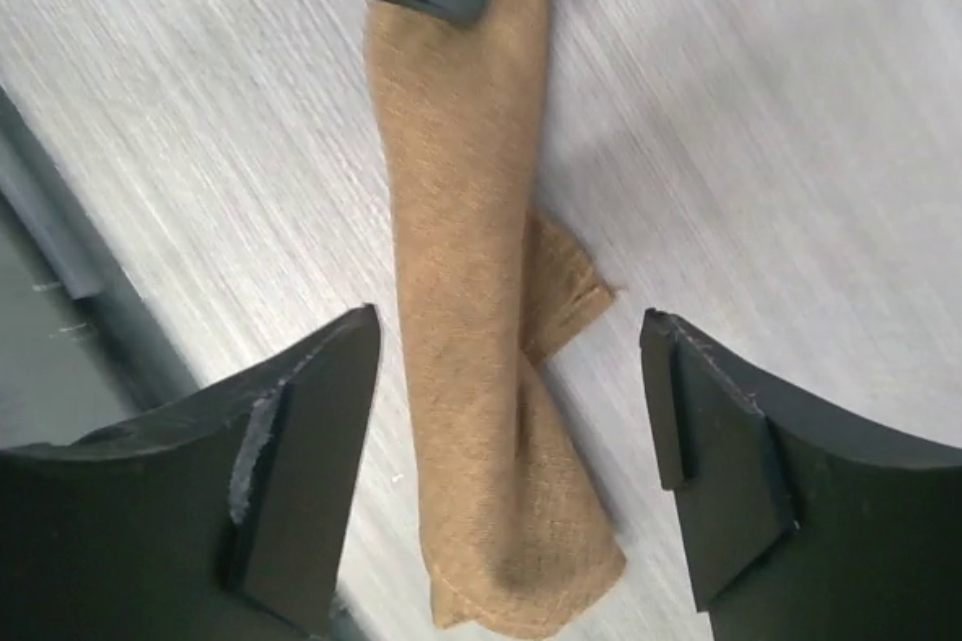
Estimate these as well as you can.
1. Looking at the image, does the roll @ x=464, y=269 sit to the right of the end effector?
no
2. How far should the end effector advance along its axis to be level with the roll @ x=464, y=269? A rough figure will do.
6 centimeters
